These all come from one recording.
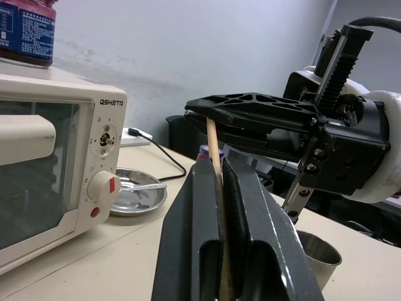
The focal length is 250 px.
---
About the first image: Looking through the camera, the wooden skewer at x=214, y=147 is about 111 mm away.
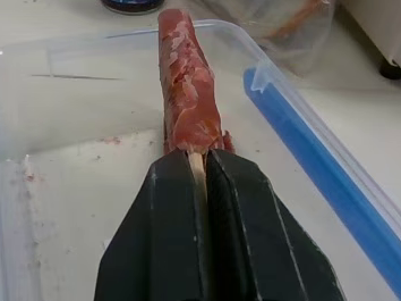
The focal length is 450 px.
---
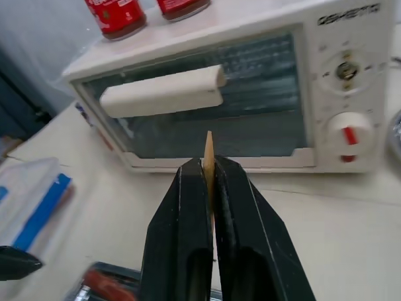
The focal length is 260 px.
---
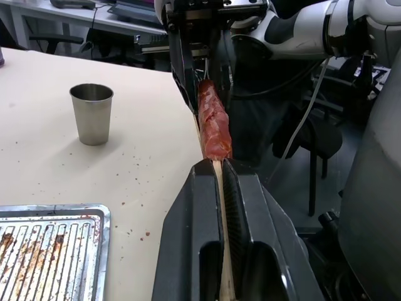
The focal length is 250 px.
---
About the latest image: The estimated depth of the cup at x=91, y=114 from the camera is 345 mm.
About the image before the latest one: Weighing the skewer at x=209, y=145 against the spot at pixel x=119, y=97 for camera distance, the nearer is the skewer at x=209, y=145.
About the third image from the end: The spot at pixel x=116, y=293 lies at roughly 62 mm from the camera.
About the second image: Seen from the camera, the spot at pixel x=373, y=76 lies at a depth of 331 mm.
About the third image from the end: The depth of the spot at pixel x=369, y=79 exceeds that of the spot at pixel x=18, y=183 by 103 mm.
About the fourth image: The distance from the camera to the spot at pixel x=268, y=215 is 65 mm.
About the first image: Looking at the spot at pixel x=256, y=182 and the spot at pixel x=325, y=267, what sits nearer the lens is the spot at pixel x=256, y=182.
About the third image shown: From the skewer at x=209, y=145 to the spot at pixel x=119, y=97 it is 178 mm.
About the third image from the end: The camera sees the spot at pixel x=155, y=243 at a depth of 65 mm.
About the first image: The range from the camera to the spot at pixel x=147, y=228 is 402 mm.
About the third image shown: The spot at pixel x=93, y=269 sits 309 mm from the camera.
